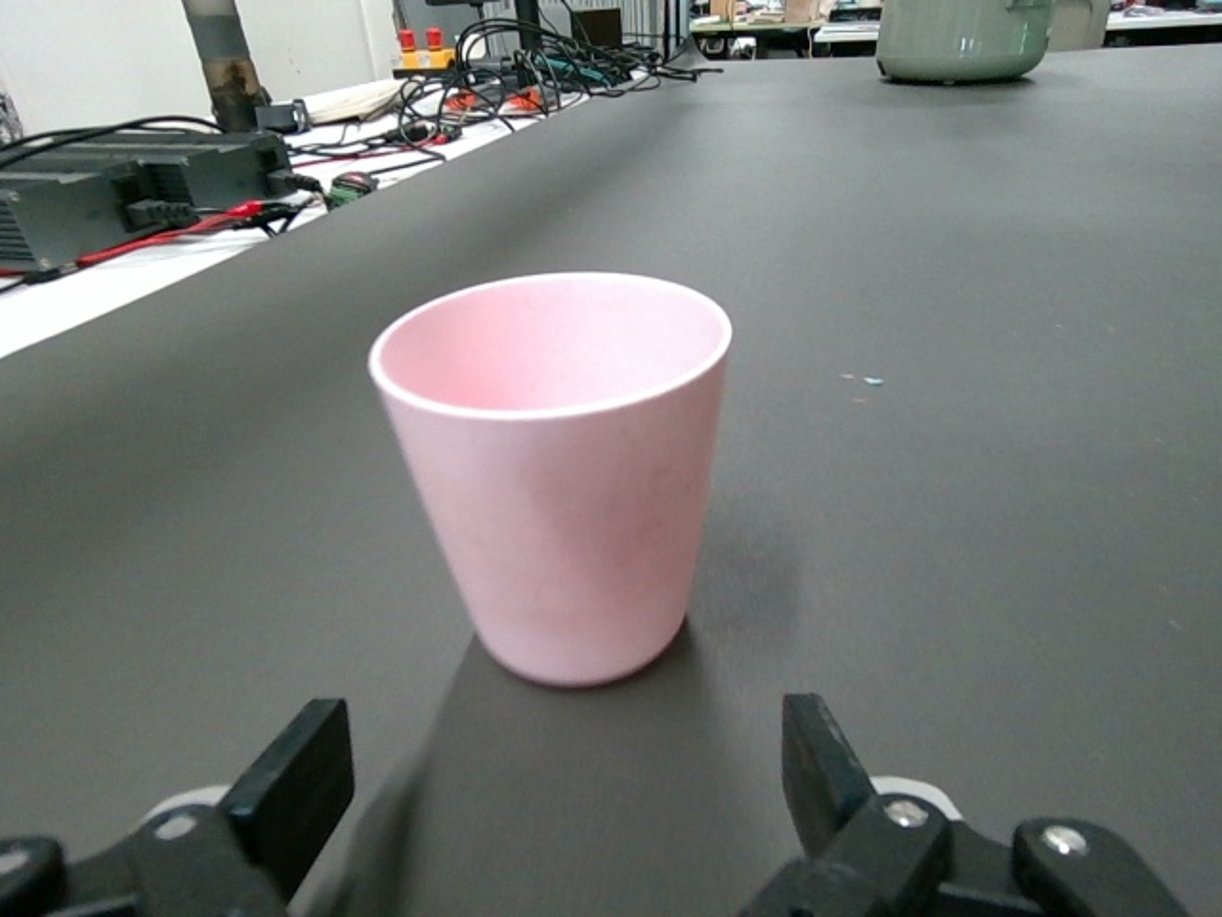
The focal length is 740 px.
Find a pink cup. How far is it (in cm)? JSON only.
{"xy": [537, 514], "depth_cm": 14.2}
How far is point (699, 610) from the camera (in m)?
0.201
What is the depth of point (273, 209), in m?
0.577
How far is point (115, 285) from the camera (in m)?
0.487
